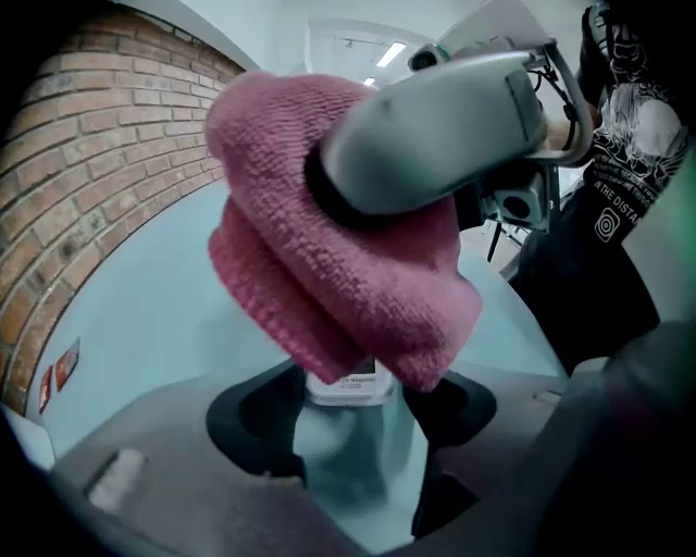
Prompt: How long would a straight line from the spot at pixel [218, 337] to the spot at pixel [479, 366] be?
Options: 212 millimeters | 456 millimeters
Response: 212 millimeters

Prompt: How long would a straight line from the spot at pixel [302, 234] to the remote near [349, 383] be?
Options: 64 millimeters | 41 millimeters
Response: 64 millimeters

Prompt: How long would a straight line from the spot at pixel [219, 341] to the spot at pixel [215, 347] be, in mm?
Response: 6 millimeters

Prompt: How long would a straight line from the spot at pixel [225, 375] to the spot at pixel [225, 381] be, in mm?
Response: 4 millimeters

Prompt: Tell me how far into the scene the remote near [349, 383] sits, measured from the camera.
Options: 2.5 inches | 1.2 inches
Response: 2.5 inches

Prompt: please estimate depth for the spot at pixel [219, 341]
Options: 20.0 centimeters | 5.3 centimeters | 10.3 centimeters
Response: 10.3 centimeters

